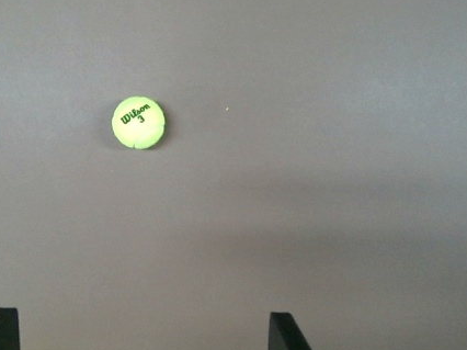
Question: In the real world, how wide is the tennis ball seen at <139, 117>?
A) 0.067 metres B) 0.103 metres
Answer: A)

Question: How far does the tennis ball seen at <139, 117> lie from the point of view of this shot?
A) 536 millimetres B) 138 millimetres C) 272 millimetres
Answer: A)

